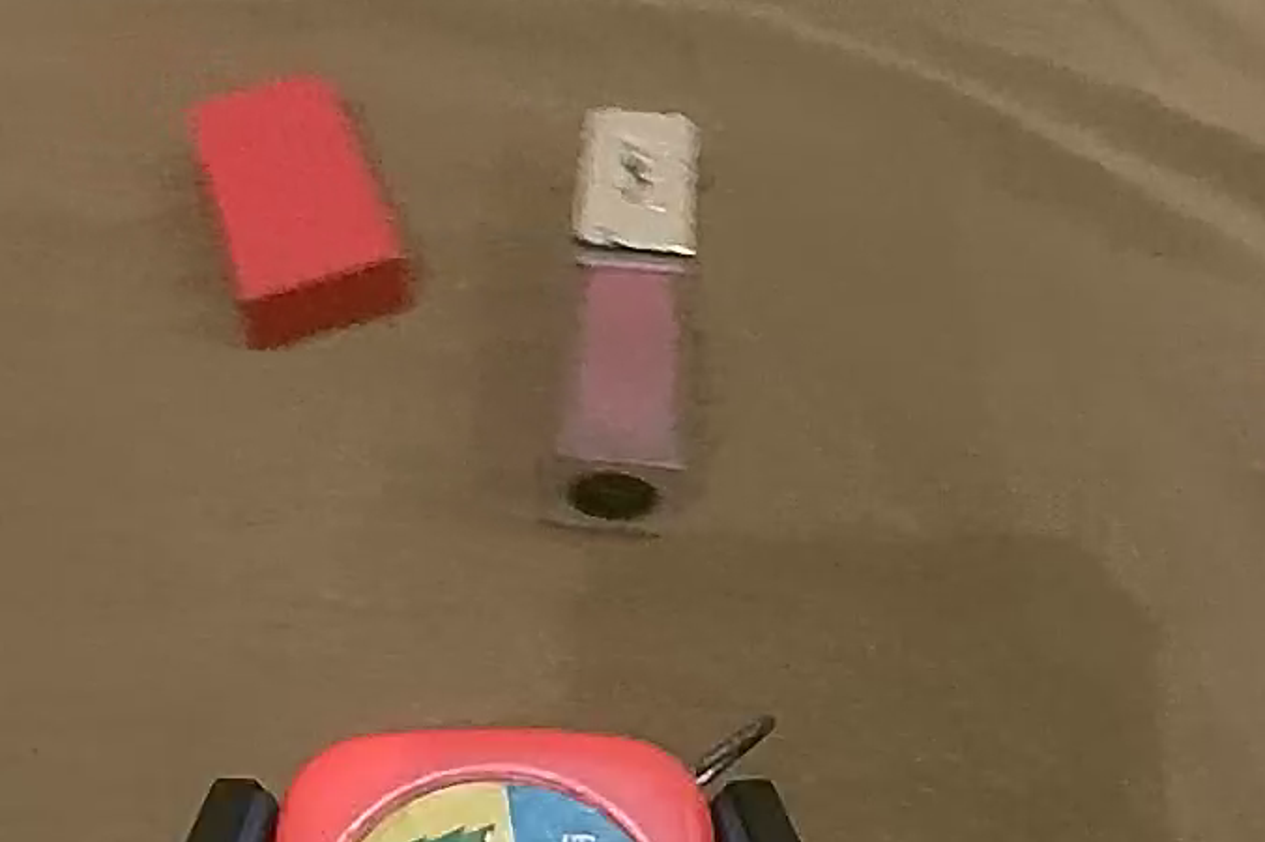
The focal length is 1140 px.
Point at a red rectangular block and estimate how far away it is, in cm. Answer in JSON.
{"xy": [309, 236], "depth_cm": 18.4}
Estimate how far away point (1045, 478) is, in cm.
16.5
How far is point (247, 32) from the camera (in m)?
0.24
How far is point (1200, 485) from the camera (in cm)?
16.4
